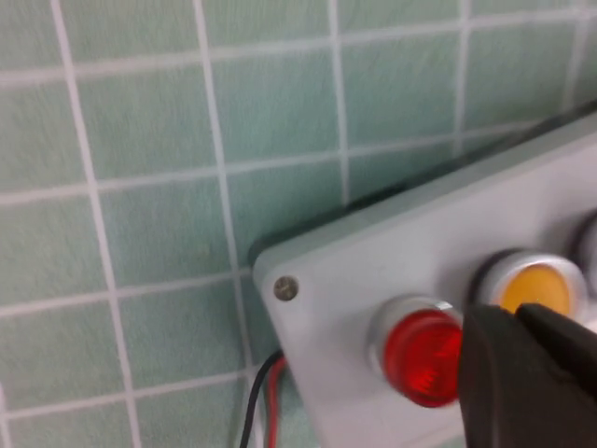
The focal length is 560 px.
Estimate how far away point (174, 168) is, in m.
0.210
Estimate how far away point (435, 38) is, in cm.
21.3
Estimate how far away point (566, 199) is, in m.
0.164
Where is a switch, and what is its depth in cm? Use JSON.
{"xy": [424, 355], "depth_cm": 14.5}
